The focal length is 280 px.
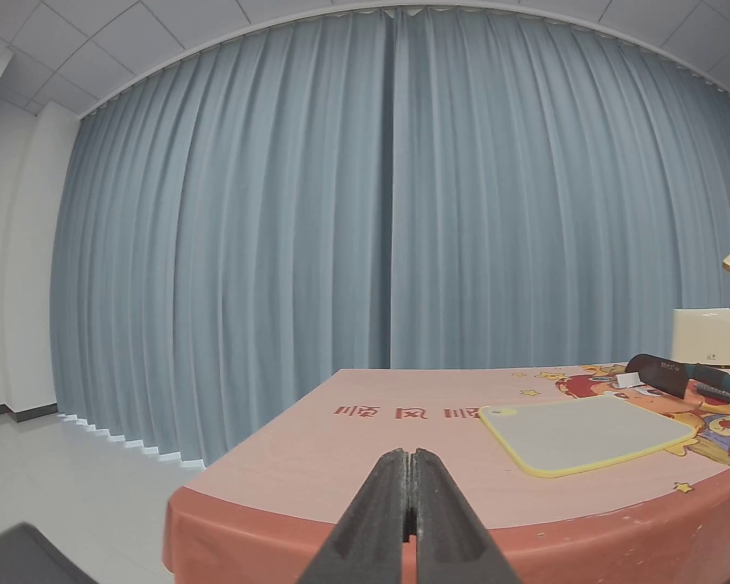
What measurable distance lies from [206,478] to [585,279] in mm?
1476

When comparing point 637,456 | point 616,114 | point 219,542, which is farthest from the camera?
point 616,114

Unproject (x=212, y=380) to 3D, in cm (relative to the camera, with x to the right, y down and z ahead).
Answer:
(-82.2, 45.6, 136.0)

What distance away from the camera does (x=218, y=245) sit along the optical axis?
1.409 meters

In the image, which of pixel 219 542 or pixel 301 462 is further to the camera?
pixel 301 462

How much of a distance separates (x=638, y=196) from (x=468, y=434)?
1.628m

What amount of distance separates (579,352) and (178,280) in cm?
210.0

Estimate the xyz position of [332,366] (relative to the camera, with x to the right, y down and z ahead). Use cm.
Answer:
(-14.8, 32.7, 120.5)

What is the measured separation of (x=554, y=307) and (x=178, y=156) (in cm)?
226.7

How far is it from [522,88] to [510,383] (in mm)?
1572

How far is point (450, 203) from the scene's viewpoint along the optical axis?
1.201 m

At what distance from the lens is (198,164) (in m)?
1.461

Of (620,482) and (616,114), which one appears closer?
(620,482)

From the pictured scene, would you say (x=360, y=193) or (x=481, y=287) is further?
(x=360, y=193)

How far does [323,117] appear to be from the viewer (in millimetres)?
1335

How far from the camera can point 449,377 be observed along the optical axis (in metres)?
0.599

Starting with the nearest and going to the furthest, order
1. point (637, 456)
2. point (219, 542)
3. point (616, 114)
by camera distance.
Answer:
point (219, 542), point (637, 456), point (616, 114)

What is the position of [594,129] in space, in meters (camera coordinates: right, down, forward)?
(1.197, -0.915, 1.080)

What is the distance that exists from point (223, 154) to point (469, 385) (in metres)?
1.687

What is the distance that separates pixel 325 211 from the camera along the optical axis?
127.0cm

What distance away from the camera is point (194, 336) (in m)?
1.379

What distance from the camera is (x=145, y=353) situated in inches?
56.56

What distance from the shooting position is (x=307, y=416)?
0.387 metres
